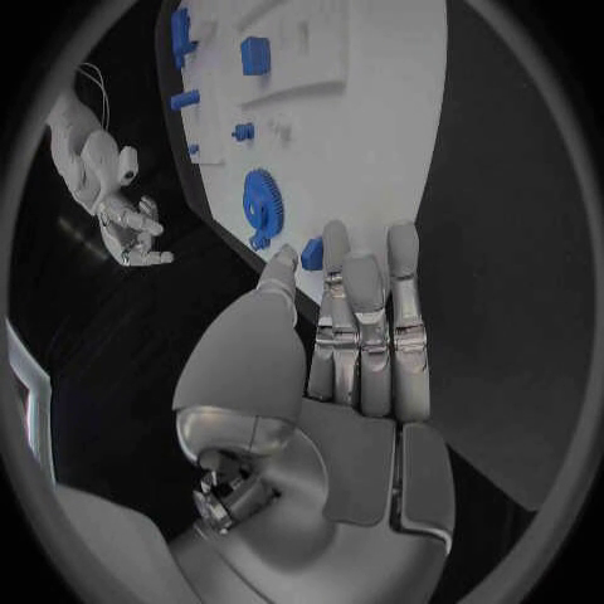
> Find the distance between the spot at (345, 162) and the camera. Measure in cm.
10.4
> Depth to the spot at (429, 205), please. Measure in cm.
8.4
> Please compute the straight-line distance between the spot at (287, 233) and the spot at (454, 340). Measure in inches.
7.1
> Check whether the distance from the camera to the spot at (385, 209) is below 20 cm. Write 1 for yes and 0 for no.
1
